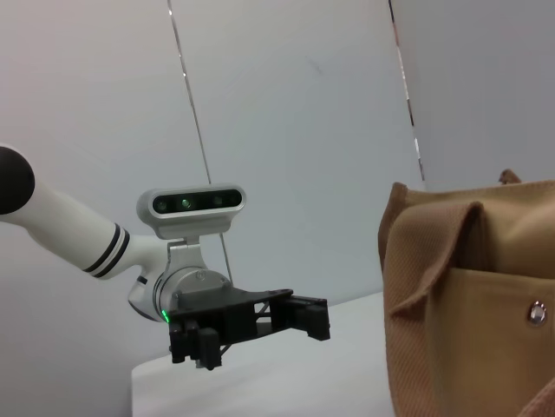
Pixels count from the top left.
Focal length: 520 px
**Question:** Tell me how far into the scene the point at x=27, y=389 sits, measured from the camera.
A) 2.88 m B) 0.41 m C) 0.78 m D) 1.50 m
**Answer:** C

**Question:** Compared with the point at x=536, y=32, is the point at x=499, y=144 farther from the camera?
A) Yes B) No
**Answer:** A

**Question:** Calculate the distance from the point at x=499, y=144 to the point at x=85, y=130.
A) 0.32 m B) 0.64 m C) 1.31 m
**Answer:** B

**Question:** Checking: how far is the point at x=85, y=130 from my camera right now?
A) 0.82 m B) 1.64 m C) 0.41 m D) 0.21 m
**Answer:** A

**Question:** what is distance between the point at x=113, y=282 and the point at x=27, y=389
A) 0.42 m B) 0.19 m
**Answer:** B

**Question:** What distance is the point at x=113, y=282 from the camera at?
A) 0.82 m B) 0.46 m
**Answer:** A

